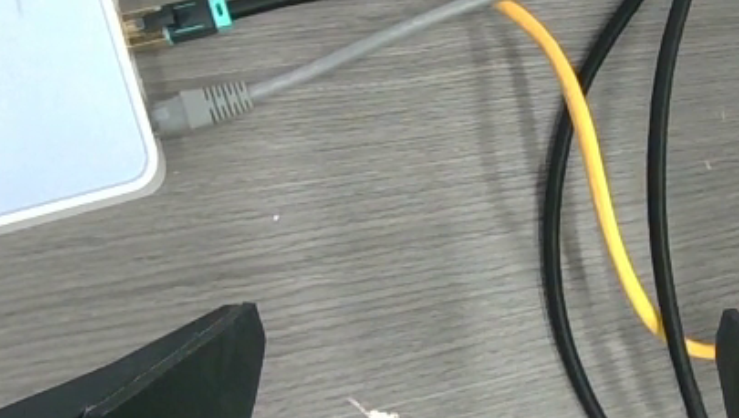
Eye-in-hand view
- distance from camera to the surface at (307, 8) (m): 0.298
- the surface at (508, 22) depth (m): 0.306
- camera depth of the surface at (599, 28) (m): 0.310
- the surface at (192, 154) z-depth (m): 0.289
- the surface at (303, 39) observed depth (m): 0.296
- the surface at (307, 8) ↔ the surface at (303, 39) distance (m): 0.012
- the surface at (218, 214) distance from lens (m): 0.289
